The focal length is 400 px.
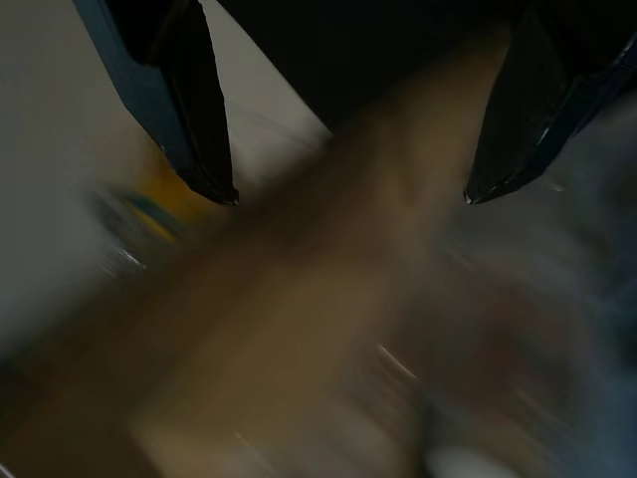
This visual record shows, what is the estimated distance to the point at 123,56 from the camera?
0.064 meters

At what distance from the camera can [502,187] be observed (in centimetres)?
9.8

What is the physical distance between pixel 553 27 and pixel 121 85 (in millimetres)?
77

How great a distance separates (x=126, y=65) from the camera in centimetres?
6.5

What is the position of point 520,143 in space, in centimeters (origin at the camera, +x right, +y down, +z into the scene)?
(4.3, -2.2, 8.4)

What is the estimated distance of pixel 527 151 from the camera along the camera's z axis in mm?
82

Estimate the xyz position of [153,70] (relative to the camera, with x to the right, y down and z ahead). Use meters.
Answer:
(-0.027, -0.029, 0.065)

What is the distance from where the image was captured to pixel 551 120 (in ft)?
0.241

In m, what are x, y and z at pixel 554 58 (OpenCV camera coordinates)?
(0.042, -0.033, 0.069)

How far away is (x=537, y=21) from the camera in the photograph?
0.072 m

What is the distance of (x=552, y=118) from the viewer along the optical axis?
73mm

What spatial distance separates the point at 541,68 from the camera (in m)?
0.073

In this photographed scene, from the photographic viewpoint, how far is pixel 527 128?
8.1 cm
